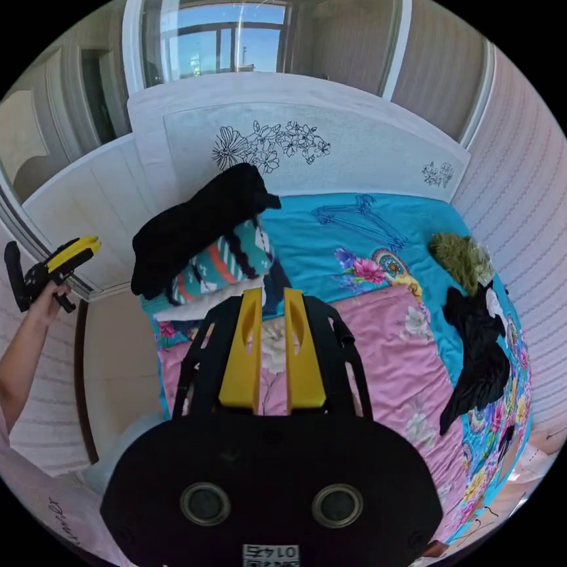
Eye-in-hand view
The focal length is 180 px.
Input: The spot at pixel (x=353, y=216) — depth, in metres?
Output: It's 0.852 metres away.
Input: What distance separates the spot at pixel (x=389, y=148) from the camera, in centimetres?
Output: About 71.8 centimetres.
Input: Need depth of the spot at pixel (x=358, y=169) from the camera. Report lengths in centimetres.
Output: 80.1 centimetres.
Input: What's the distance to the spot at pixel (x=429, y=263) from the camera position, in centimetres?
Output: Depth: 77.0 centimetres.
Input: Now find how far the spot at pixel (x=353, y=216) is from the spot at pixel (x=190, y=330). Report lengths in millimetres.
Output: ~864 millimetres
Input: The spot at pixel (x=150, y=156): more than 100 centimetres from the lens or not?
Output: Nope.
